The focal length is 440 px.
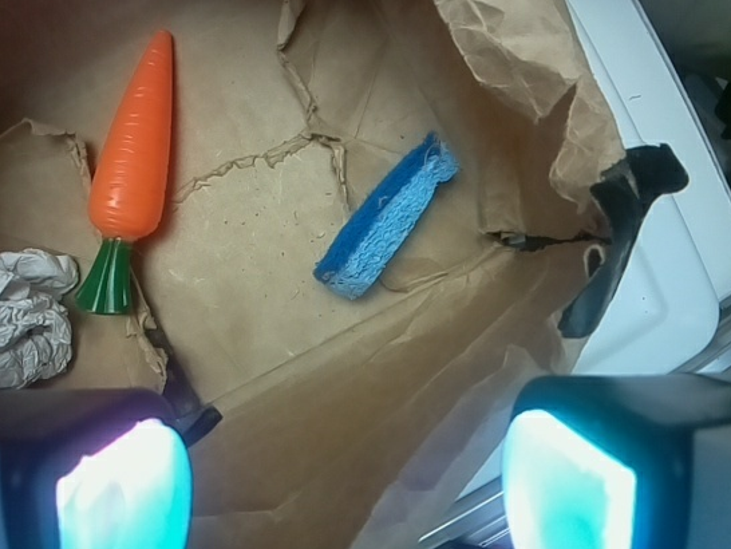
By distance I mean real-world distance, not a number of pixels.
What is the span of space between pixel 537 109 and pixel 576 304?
0.177 feet

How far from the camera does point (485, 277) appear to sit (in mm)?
194

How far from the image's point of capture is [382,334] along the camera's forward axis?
205 mm

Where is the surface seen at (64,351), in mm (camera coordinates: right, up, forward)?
(-127, -33, 174)

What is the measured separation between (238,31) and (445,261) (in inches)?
5.57

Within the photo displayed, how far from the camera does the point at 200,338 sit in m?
0.196

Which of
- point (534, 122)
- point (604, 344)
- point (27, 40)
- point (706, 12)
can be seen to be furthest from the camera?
point (706, 12)

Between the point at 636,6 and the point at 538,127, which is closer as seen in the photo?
the point at 538,127

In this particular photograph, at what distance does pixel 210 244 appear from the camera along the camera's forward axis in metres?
0.196

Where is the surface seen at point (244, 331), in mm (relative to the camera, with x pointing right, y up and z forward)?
(-55, -26, 199)

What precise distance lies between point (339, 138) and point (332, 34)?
0.047 m

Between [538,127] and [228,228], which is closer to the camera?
[538,127]

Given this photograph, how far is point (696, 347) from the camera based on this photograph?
0.712ft

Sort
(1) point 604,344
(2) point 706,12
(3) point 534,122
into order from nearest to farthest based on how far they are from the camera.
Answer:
(3) point 534,122
(1) point 604,344
(2) point 706,12

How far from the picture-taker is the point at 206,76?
0.192m

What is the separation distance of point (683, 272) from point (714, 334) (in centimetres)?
3.7

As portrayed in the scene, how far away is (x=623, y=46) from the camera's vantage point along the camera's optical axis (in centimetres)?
21.6

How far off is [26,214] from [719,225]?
33.6cm

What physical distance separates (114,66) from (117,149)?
0.048 m

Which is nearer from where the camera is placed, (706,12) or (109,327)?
(109,327)

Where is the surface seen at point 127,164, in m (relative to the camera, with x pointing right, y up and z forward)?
(-0.096, 0.045, 0.169)

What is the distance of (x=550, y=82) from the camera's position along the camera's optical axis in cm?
10.4

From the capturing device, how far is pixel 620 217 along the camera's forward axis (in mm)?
87
